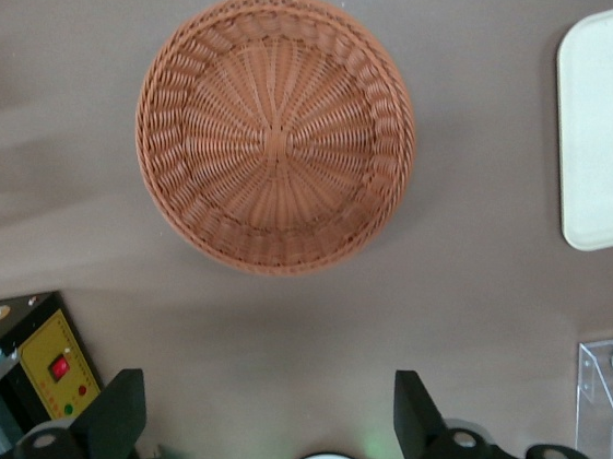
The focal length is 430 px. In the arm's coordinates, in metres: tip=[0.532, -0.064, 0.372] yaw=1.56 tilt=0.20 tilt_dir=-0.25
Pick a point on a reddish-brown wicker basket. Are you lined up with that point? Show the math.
Reddish-brown wicker basket: at (275, 130)
Where the gripper would land: (306, 176)
Gap right in the picture ≈ -0.035 m
Gap up in the picture ≈ 0.054 m
Picture right, in the arm's axes = (cos(yaw), sin(yaw)) = (cos(1.56), sin(1.56)) = (0.011, 1.000)
Picture up, in the arm's axes = (-sin(yaw), cos(yaw)) = (-1.000, 0.011)
Move = gap right * picture right + gap up * picture up = -0.035 * (0.011, 1.000) + 0.054 * (-1.000, 0.011) = (-0.054, -0.034) m
Goal = tip + move = (0.532, -0.064) + (-0.054, -0.034) = (0.478, -0.098) m
Distance to move = sqrt((-0.054)^2 + (-0.034)^2) = 0.064 m
Lined up (within 0.02 m)? 0.064 >= 0.02, so no
